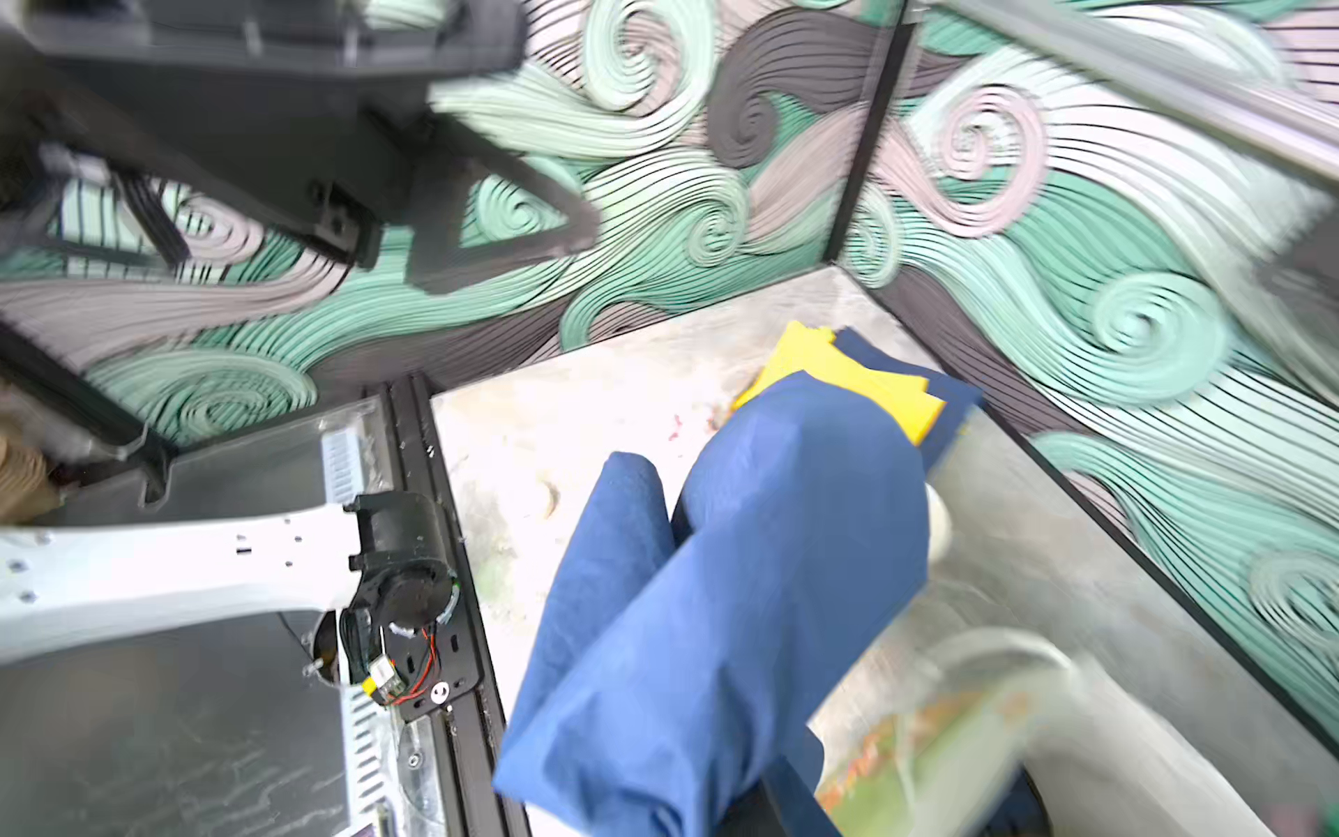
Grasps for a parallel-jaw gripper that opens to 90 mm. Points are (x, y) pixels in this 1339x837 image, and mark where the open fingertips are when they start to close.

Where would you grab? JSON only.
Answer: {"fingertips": [[499, 524], [563, 494]]}

